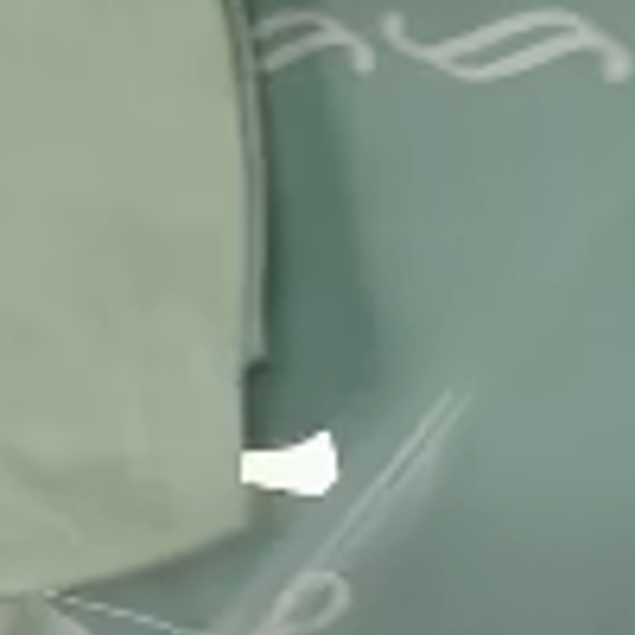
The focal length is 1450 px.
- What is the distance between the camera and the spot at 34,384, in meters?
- 0.263 m
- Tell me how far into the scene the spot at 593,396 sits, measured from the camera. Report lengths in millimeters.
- 211 mm
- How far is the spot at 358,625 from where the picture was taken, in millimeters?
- 252 mm
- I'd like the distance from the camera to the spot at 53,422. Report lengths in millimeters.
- 265 mm
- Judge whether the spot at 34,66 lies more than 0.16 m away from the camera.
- yes
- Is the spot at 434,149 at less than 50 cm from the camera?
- yes
